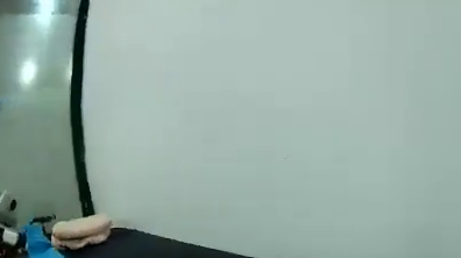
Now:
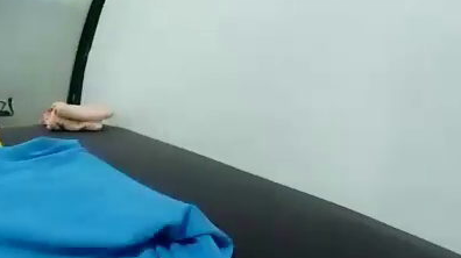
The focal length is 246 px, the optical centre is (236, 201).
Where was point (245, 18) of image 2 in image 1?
[192, 76]
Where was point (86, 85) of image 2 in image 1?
[93, 190]
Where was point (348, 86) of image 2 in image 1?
[334, 110]
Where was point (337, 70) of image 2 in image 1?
[311, 94]
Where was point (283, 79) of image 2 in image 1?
[254, 134]
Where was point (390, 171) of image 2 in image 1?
[430, 208]
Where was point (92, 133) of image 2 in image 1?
[98, 246]
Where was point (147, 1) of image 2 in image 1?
[110, 92]
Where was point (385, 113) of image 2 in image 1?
[397, 126]
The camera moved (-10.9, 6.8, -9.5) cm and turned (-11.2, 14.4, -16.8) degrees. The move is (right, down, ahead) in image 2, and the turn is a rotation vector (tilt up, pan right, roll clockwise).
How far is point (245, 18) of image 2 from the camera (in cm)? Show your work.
In image 1: (192, 76)
Lens distortion: too large to triangulate
Depth ≈ 41.9 cm
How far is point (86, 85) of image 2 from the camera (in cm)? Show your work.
In image 1: (93, 190)
Lens distortion: too large to triangulate
Depth ≈ 74.0 cm
